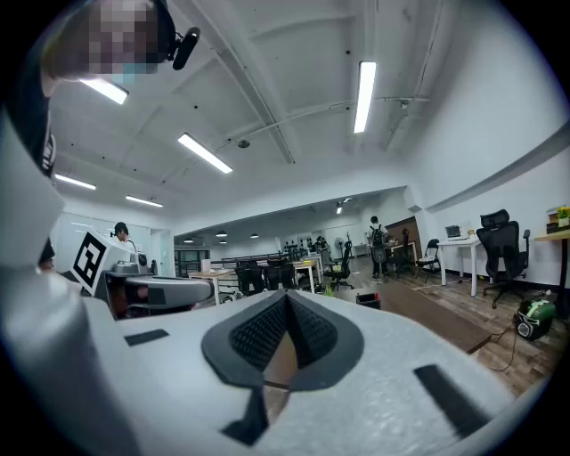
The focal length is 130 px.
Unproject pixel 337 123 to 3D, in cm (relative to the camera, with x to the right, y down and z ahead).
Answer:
(105.9, -208.6, 231.9)

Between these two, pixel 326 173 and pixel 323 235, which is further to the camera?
pixel 323 235

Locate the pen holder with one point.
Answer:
(369,299)

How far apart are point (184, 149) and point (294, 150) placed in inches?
107.00

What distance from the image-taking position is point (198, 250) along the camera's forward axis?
15.740ft

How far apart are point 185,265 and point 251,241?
304.0 cm

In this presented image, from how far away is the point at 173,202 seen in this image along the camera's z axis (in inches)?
182.05

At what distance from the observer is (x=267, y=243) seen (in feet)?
15.571

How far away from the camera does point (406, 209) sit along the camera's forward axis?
2989 mm

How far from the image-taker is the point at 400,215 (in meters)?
3.317

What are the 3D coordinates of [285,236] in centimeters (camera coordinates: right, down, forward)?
(-3.3, 51.6, 519.6)

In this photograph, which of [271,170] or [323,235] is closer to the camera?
[271,170]

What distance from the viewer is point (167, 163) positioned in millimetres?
2784

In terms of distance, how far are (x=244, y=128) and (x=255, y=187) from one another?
162.3 cm

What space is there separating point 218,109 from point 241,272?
3.087 m

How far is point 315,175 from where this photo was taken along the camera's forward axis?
3263 millimetres

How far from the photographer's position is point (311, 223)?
17.279ft

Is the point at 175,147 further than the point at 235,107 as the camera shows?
Yes
